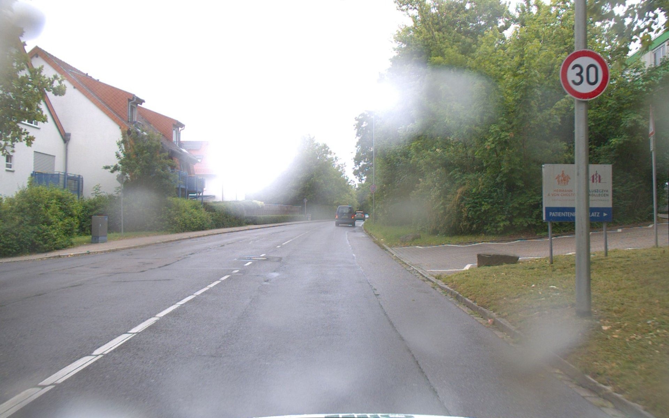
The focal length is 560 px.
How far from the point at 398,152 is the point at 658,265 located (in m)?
25.9

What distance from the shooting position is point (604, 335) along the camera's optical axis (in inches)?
235

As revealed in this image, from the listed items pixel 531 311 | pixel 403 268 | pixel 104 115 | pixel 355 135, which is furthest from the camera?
pixel 355 135

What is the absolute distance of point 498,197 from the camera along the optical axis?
20.9 meters

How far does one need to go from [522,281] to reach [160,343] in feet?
20.7

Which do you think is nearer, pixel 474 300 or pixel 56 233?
pixel 474 300

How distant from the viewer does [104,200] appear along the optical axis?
111ft

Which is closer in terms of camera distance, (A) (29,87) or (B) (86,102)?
(A) (29,87)

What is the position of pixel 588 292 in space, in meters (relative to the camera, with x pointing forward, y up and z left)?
(8.42, -1.24, -3.72)

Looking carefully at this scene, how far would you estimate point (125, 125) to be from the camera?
120 feet

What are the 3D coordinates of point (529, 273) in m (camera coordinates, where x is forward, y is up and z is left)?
(11.08, -1.28, -3.72)

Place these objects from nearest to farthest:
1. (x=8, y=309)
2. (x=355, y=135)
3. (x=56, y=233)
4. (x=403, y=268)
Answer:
1. (x=8, y=309)
2. (x=403, y=268)
3. (x=56, y=233)
4. (x=355, y=135)

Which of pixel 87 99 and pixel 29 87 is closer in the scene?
pixel 29 87

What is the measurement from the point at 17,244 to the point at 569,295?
19.6 meters

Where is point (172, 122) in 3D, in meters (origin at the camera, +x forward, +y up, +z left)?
(48.19, 6.83, 14.33)

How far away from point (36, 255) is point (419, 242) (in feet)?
47.7

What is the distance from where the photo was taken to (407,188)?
32.7m

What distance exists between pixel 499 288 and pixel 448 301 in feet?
2.82

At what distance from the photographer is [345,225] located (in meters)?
50.7

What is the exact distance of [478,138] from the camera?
21.1 m

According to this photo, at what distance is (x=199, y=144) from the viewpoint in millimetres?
71823

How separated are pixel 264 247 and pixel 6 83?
34.8 ft

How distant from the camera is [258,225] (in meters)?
55.0
